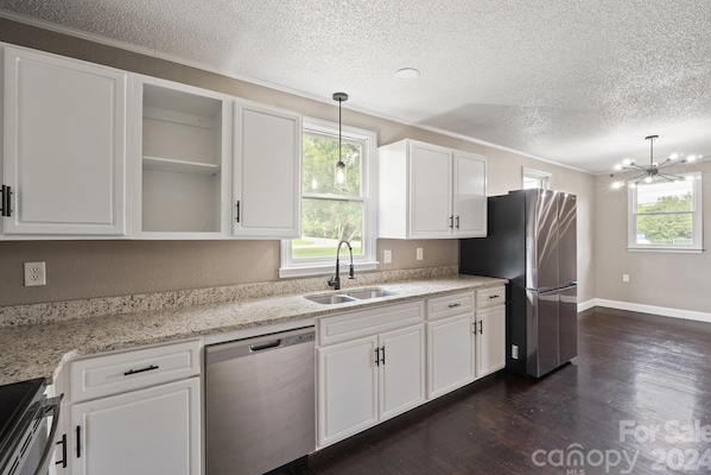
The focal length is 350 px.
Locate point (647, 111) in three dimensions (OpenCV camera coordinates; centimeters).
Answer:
(268, -116, 312)

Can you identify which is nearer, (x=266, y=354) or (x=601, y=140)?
(x=266, y=354)

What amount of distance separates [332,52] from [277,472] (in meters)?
2.55

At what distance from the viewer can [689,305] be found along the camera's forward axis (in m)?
5.28

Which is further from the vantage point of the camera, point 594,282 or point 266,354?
point 594,282

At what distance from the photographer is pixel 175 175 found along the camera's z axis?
2.23 meters

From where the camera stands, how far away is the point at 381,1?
1684 mm

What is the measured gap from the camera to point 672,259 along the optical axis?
5410 mm

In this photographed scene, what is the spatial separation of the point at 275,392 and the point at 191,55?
213cm

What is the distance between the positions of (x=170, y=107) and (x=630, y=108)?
12.3 feet

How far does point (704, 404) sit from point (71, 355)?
4.22m

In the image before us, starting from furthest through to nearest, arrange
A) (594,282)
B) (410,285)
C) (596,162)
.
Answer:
(594,282) > (596,162) > (410,285)

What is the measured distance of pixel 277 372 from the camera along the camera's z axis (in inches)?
75.8

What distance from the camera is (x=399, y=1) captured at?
168 centimetres

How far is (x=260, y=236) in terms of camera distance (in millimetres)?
2221

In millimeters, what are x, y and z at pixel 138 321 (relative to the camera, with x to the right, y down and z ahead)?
(-1155, 445, 1866)

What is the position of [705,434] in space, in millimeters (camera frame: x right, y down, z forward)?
(2406, 1349, 2330)

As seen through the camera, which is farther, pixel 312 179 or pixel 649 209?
pixel 649 209

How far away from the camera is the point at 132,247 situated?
2097 millimetres

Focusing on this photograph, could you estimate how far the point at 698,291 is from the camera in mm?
5173

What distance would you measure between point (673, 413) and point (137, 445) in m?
3.57

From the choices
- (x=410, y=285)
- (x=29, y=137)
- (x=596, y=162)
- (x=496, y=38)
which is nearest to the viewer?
(x=29, y=137)

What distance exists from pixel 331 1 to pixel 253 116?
818 mm
